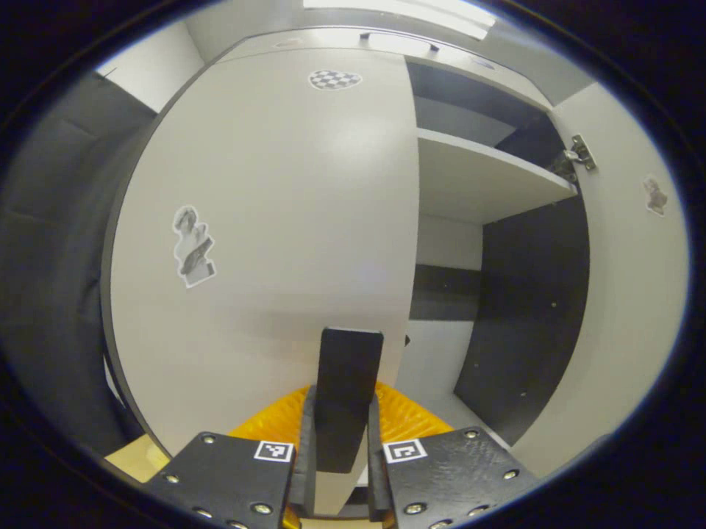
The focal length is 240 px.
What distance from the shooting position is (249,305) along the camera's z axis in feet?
0.475

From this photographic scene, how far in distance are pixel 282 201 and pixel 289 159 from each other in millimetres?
38

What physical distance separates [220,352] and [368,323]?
4.34 inches

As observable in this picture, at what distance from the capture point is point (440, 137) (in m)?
0.194

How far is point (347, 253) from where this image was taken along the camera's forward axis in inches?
6.03

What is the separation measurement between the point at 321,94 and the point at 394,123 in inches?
2.82

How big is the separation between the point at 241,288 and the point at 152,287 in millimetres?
84

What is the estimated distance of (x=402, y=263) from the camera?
0.158 meters

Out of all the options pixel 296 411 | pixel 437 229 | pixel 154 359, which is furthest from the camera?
pixel 437 229

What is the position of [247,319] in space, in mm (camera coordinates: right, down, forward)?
(-71, 42, 144)

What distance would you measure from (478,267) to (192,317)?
54.1cm

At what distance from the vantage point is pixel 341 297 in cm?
15.2

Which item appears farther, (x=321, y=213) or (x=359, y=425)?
(x=321, y=213)

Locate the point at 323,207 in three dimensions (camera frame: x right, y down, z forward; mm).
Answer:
(-19, -43, 152)

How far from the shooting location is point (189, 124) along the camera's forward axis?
140mm

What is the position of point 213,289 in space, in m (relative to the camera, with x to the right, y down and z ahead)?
(-0.096, 0.020, 0.142)

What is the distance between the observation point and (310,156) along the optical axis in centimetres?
15.1

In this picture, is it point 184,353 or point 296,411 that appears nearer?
point 296,411

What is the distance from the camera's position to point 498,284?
41.6 cm

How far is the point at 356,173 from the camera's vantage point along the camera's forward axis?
154 millimetres

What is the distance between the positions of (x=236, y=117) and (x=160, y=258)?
5.84 inches

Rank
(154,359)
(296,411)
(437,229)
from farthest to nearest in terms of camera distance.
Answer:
1. (437,229)
2. (154,359)
3. (296,411)

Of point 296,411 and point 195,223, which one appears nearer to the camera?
point 296,411
